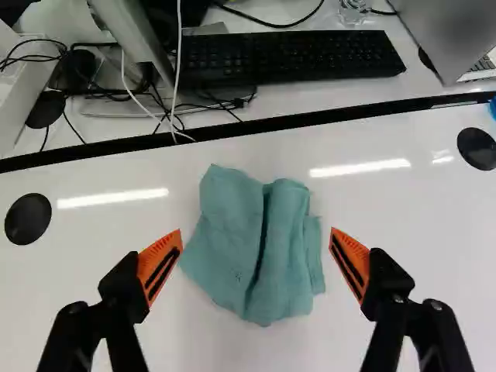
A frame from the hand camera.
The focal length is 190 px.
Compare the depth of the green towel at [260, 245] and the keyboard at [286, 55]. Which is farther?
keyboard
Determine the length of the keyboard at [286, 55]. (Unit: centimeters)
42.4
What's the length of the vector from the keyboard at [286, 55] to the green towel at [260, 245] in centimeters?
35.5
